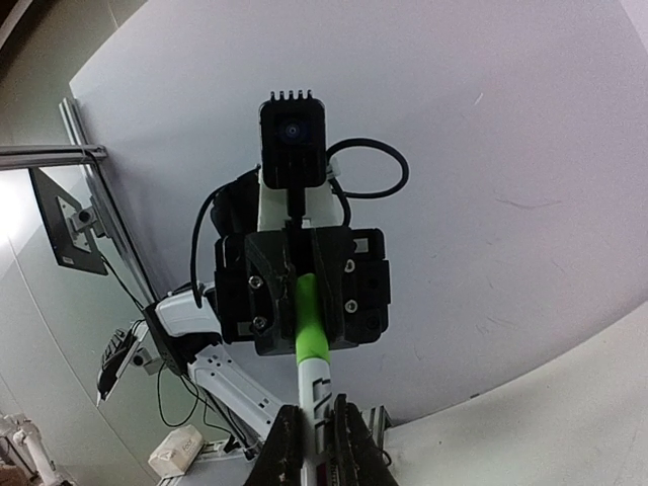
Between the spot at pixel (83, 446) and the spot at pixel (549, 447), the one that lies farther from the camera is the spot at pixel (83, 446).
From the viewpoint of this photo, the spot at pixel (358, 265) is 20.5 centimeters away.
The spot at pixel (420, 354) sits 57.3 centimeters from the camera.
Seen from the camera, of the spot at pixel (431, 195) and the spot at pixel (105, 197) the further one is the spot at pixel (105, 197).
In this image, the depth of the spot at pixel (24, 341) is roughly 114.2 centimeters.
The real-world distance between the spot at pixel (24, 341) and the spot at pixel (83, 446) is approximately 56.3 centimeters.
